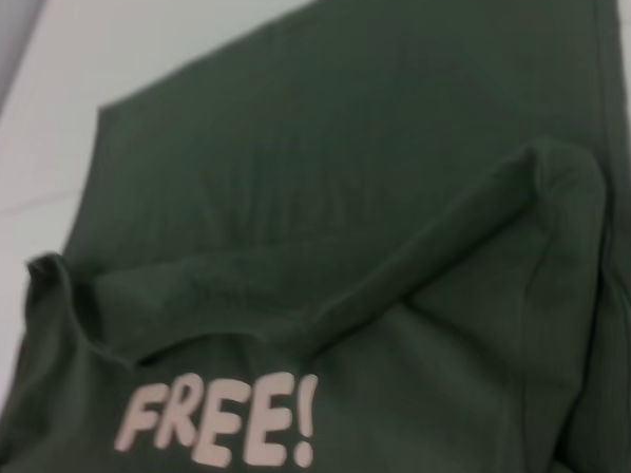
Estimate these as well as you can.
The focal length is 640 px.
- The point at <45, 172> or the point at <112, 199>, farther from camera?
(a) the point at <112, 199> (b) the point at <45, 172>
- b
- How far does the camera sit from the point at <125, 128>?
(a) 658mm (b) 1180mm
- a
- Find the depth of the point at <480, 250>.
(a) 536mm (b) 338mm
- b
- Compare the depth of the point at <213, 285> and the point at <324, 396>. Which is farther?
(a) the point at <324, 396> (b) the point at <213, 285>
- b
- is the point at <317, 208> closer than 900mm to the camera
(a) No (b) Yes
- b
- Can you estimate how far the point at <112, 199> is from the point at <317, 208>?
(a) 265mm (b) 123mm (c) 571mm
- a
